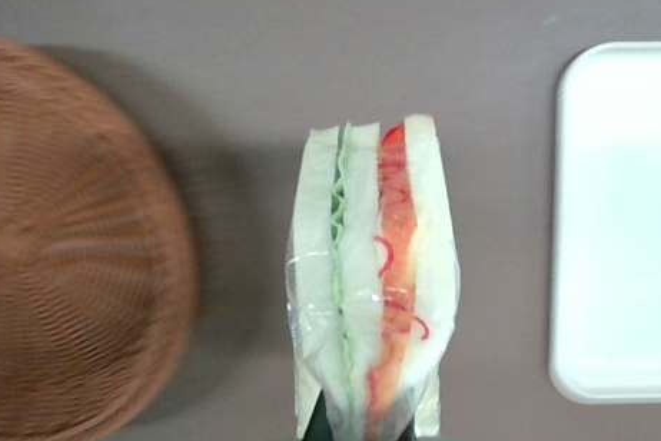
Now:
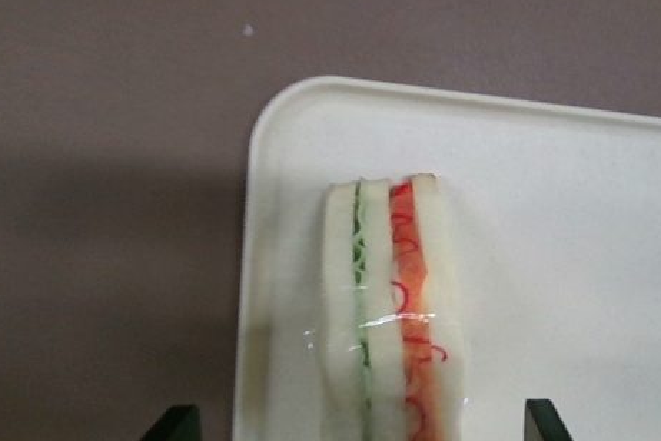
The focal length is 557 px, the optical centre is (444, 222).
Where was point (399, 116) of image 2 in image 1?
[650, 64]
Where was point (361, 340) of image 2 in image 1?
moved
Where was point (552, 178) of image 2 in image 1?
out of view
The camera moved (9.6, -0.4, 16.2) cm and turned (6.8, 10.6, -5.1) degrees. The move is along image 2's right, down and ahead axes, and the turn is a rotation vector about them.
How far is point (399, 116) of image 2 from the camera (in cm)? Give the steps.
Same point in image 1: (650, 64)
Lens distortion: small
Corrected for the turn = (650, 64) rotated by (-6.8, -10.6, 5.1) degrees = (545, 152)
Shift in x = 545 - 399 = 146 px
Pixels from centre = 545 - 444 = 101 px
Depth = (focal length * move right - pixels from centre * move ahead) / shift = (557 * 9.6 - 101 * 16.2) / 146 = (5347.2 - 1636.2) / 146 = 3711 / 146 = 25.4 cm
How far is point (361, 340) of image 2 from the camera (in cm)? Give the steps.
Same point in image 1: it moved, so can't triangulate
Depth by eye ~ 20.1 cm
